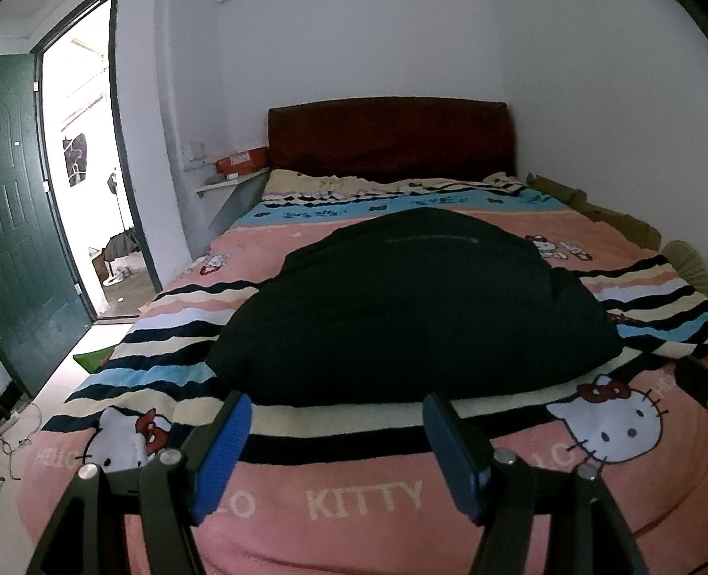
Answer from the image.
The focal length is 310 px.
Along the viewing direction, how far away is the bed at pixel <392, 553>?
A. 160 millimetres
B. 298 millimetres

A

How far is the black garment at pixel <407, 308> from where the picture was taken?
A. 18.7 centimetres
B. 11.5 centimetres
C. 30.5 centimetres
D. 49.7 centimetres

C

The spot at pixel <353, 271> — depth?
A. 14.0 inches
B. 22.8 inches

A

